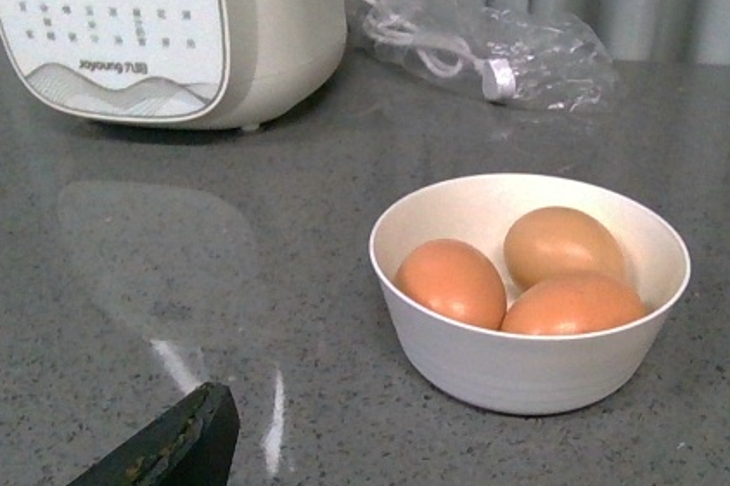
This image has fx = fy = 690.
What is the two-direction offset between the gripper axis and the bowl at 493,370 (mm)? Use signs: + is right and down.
7, 79
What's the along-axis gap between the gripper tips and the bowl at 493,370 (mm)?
101
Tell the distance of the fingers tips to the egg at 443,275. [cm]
15.2
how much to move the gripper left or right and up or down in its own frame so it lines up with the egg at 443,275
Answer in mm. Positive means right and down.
-10, 64
